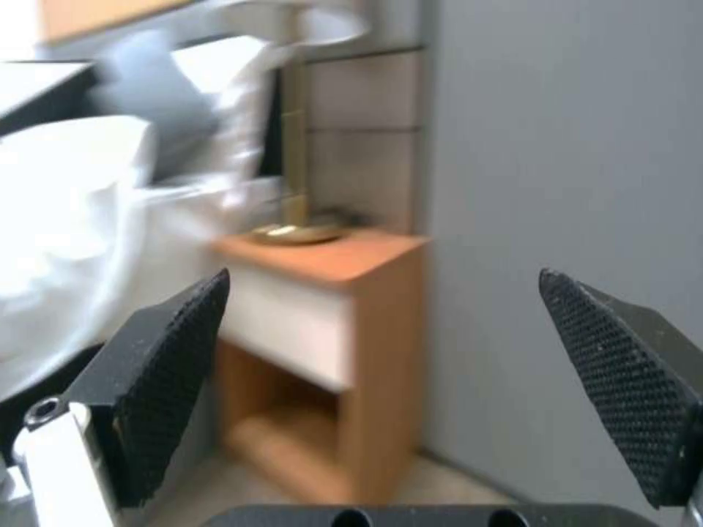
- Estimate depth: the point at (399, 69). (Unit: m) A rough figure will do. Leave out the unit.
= 0.75
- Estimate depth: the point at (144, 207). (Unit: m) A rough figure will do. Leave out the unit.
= 0.68
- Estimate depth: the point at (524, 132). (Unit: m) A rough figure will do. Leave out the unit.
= 0.64
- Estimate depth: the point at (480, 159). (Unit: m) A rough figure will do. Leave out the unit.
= 0.70
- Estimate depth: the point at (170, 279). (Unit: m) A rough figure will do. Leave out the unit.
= 0.74
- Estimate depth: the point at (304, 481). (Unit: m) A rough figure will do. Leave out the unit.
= 0.78
